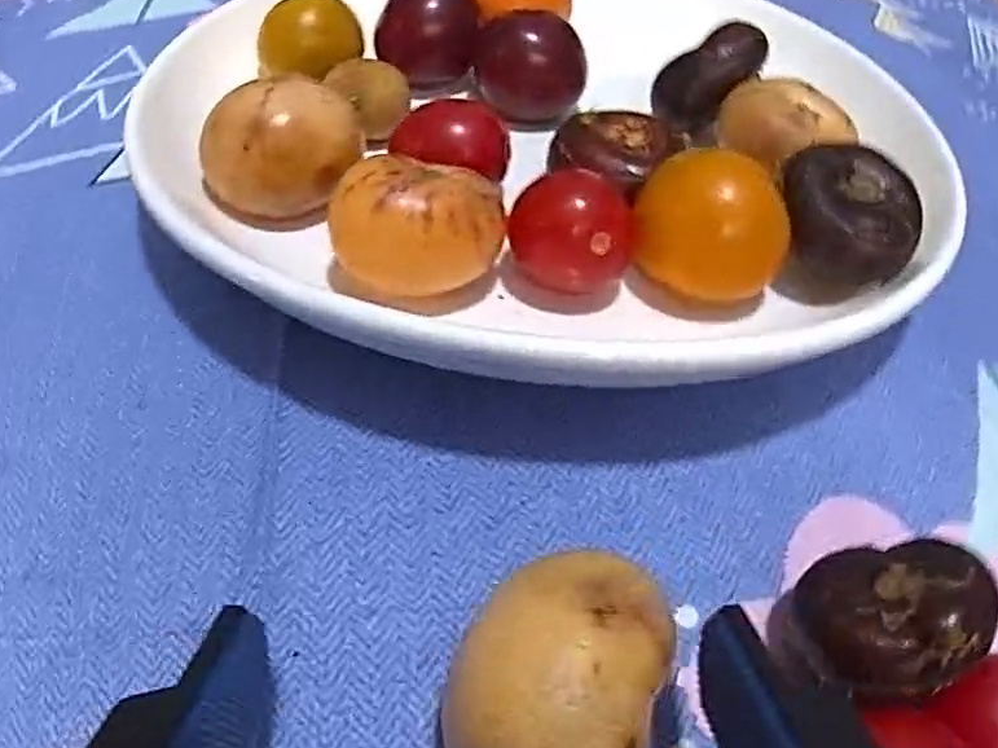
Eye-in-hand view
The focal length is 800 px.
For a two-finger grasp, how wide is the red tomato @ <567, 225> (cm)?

2.9 cm

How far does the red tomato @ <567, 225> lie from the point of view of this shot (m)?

0.178 m

